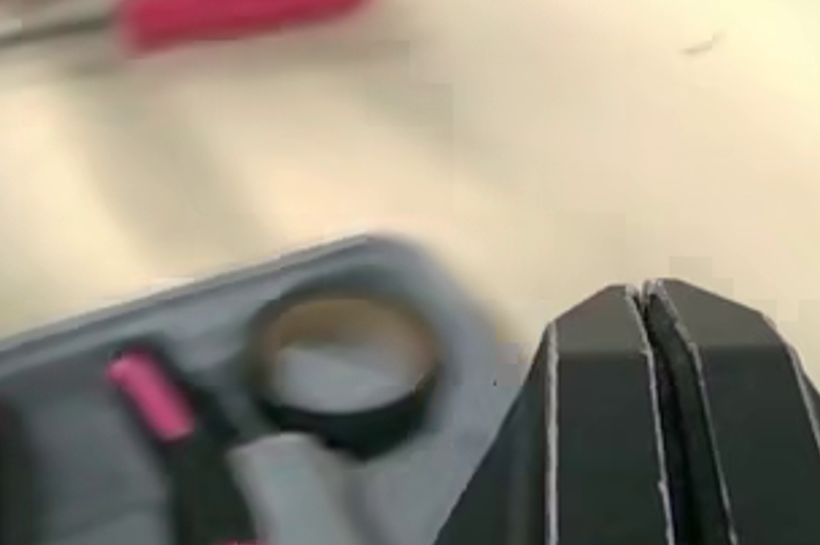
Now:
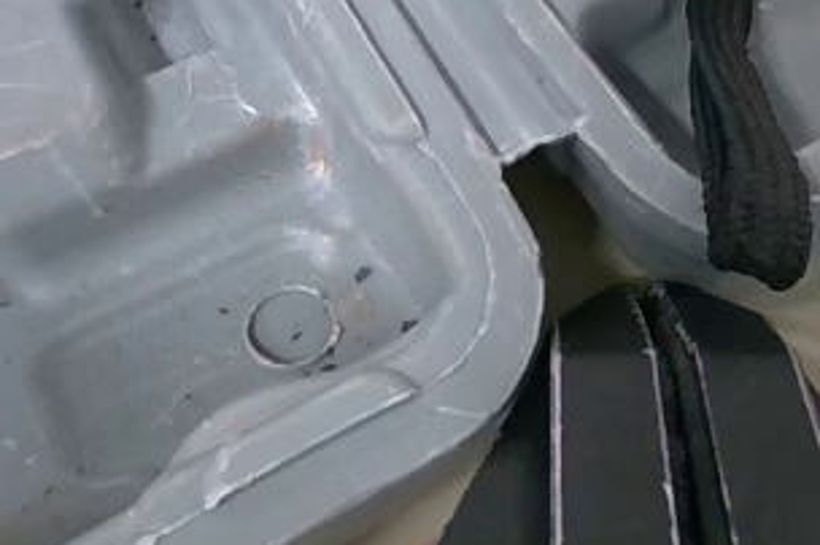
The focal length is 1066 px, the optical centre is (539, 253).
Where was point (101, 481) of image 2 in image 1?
out of view
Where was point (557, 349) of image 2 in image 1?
on the gripper
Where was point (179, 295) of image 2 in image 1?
out of view
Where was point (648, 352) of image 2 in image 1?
on the gripper
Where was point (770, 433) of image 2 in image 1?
on the gripper
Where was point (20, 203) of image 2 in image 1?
out of view
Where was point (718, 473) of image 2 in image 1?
on the gripper
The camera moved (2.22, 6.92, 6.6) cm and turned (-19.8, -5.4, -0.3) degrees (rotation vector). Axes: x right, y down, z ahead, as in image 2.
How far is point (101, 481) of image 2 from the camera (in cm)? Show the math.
Same point in image 1: out of view, so can't triangulate
Depth ≈ 8.2 cm
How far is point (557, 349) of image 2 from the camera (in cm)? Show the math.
Same point in image 1: it moves with the camera, so can't triangulate
Depth ≈ 7.8 cm
